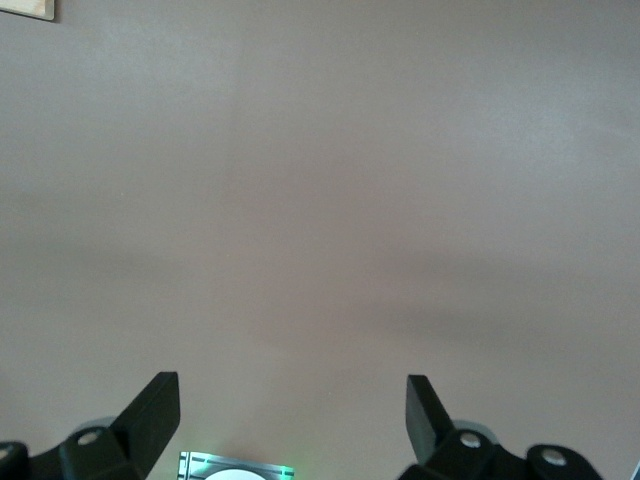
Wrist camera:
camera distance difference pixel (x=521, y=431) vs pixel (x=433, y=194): 3.7 inches
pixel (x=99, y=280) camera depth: 22.6 inches
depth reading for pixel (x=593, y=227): 21.8 inches
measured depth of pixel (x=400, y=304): 22.9 inches
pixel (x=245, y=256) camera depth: 22.2 inches
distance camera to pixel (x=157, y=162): 21.0 inches
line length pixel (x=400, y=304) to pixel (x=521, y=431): 12.3 inches
